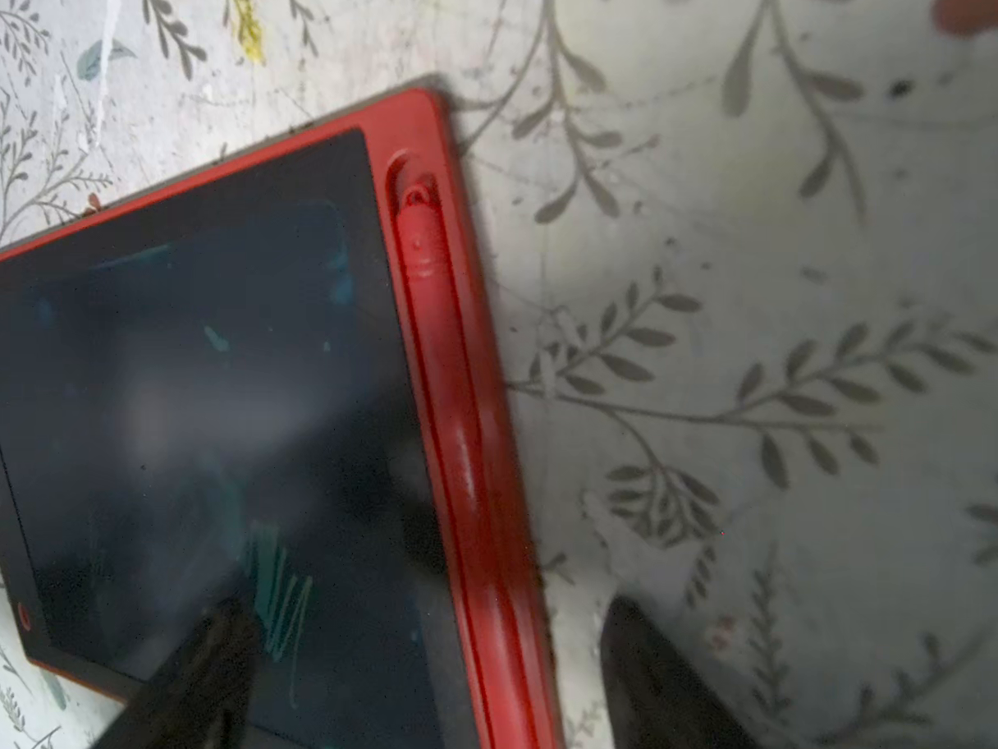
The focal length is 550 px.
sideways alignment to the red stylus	left by 0.3 cm
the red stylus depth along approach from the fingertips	2.7 cm
